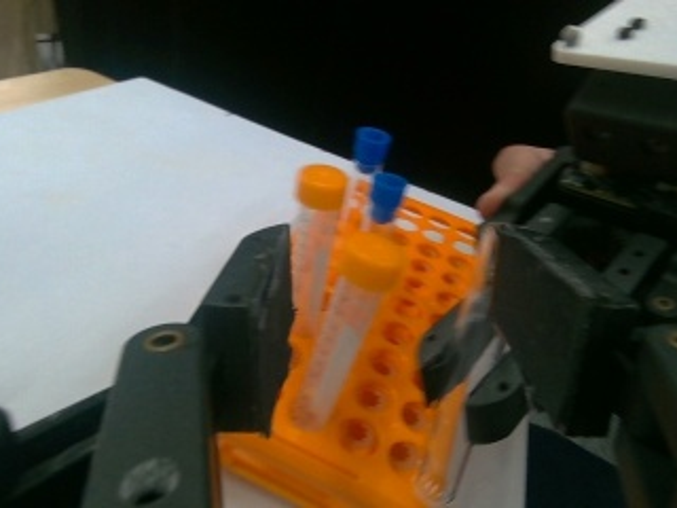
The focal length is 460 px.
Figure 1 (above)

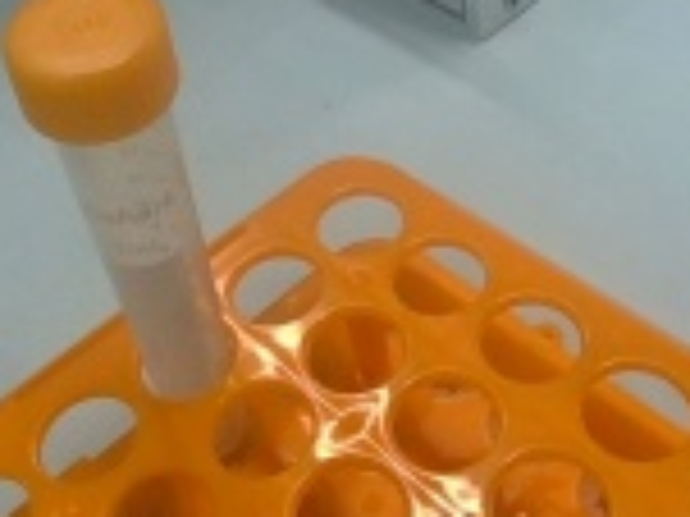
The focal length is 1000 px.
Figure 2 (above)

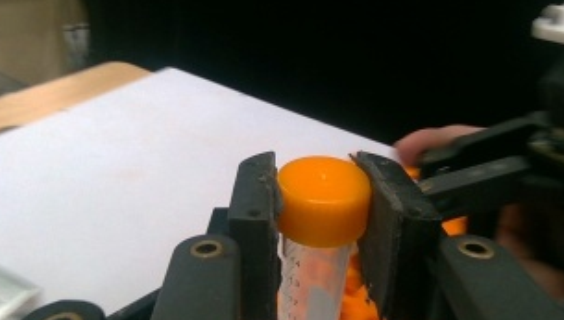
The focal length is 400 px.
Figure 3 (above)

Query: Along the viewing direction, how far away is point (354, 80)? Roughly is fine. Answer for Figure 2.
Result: About 311 mm.
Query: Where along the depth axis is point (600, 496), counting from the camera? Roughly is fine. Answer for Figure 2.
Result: About 164 mm.
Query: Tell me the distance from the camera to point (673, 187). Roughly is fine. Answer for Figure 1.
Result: About 165 mm.
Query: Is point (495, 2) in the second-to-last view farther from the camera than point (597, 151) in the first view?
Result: Yep.
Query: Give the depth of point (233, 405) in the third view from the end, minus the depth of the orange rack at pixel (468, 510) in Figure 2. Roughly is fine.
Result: -85 mm.
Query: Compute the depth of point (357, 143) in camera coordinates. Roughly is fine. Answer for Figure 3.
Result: About 510 mm.
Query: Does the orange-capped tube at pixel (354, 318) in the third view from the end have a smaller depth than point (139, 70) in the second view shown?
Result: Nope.
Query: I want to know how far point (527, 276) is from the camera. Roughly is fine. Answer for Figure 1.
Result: About 87 mm.
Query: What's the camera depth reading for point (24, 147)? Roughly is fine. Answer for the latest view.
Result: About 378 mm.
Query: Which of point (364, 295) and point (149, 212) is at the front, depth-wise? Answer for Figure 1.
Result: Point (364, 295).
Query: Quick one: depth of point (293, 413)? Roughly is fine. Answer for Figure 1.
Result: About 188 mm.
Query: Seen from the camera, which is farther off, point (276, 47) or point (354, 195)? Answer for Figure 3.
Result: Point (276, 47).
